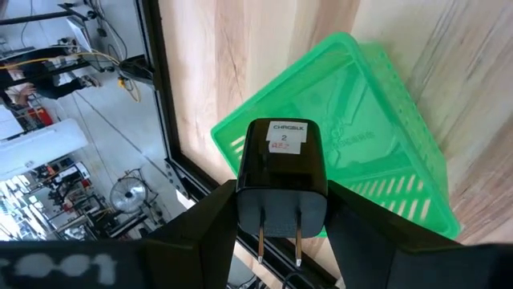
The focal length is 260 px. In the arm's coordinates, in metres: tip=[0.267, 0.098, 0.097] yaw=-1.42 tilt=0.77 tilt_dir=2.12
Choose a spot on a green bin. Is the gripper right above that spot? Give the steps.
Green bin: at (353, 120)
Going straight down, the gripper lands at: (282, 192)
Error right in the image ≈ -0.017 m (as if seen from straight overhead; perspective puts the point's pixel right of the landing spot)
Error up in the image ≈ -0.020 m (as if seen from straight overhead; perspective puts the point's pixel above the landing spot)
Image right, in the arm's axes = (cos(yaw), sin(yaw)) = (cos(-1.42), sin(-1.42)) = (0.150, -0.989)
Image up, in the arm's axes = (-sin(yaw), cos(yaw)) = (0.989, 0.150)
Move = error right × image right + error up × image up = -0.017 × (0.150, -0.989) + (-0.020) × (0.989, 0.150) = (-0.022, 0.014) m
Goal = tip + move = (0.267, 0.098) + (-0.022, 0.014) = (0.245, 0.112) m
Length of the move = √((-0.022)² + 0.014²) = 0.026 m
Lined up (within 0.02 m)? 0.026 ≥ 0.02, so no
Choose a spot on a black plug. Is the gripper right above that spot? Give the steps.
Black plug: at (280, 181)
Going straight down, the gripper lands at: (282, 192)
Error right in the image ≈ 0.007 m
Error up in the image ≈ 0.018 m
Image right, in the arm's axes = (cos(yaw), sin(yaw)) = (cos(-1.42), sin(-1.42)) = (0.150, -0.989)
Image up, in the arm's axes = (-sin(yaw), cos(yaw)) = (0.989, 0.150)
Move = error right × image right + error up × image up = 0.007 × (0.150, -0.989) + 0.018 × (0.989, 0.150) = (0.019, -0.004) m
Goal = tip + move = (0.267, 0.098) + (0.019, -0.004) = (0.286, 0.094) m
Length of the move = √(0.019² + (-0.004)²) = 0.019 m
Lined up (within 0.02 m)? 0.019 < 0.02, so yes
